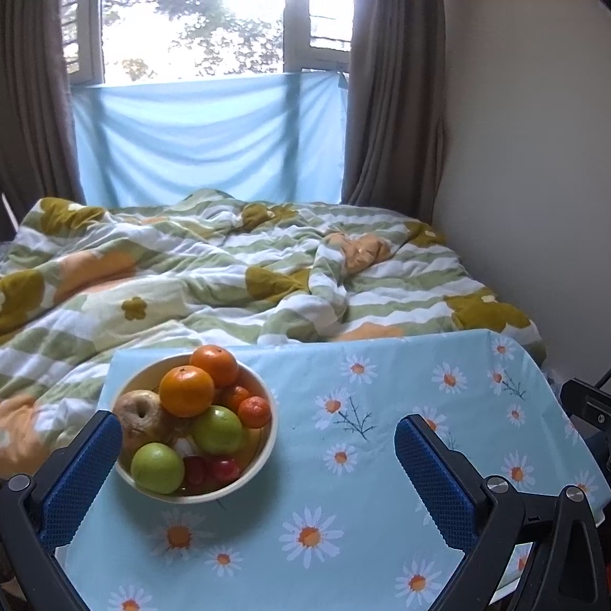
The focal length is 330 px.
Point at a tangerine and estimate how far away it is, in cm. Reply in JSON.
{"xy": [187, 390], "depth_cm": 31.3}
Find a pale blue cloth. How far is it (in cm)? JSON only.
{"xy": [334, 480], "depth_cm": 32.1}
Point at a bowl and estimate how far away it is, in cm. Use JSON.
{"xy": [150, 378], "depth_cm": 39.8}
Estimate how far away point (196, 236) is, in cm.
100.7
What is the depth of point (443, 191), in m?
1.227
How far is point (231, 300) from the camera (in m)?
0.833
